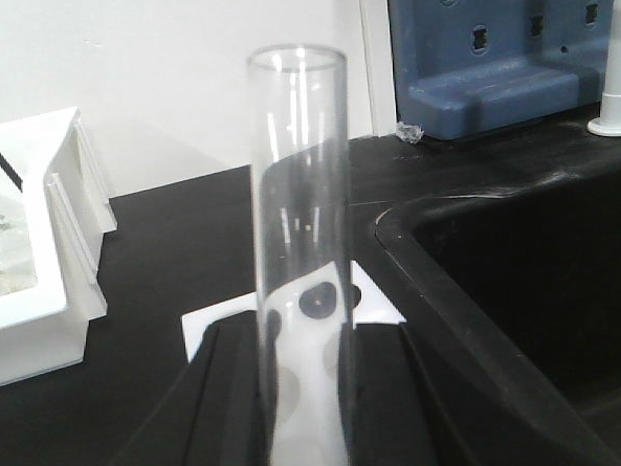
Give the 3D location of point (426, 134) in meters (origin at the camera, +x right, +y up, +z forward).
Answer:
(0.122, 0.104, 0.546)

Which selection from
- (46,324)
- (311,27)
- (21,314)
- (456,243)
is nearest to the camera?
(21,314)

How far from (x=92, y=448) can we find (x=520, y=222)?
1.144ft

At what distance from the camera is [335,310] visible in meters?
0.102

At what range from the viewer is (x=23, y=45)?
48.4 centimetres

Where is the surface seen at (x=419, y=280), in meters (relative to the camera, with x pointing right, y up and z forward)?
(0.072, -0.031, 0.345)

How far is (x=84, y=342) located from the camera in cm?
33.1

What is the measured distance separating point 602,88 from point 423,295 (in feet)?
1.120

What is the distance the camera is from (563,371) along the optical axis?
0.520 meters

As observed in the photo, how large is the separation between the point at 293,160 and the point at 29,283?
34.5 centimetres

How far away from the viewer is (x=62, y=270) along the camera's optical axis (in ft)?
0.951

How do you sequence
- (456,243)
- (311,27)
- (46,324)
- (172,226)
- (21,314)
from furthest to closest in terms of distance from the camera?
(311,27)
(172,226)
(456,243)
(46,324)
(21,314)

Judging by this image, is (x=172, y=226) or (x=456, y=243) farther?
(x=172, y=226)

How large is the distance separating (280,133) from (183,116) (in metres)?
0.484

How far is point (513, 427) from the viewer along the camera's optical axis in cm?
7.5

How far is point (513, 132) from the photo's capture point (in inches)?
20.90

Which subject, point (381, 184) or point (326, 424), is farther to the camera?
point (381, 184)

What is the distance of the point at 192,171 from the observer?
1.898ft

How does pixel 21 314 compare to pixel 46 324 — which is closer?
pixel 21 314

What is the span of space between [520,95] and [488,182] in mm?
116

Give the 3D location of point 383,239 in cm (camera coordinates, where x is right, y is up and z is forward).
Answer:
(5.6, -0.5, 39.8)

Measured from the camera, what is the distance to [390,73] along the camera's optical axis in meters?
0.577

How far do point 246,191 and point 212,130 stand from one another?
9.0 cm
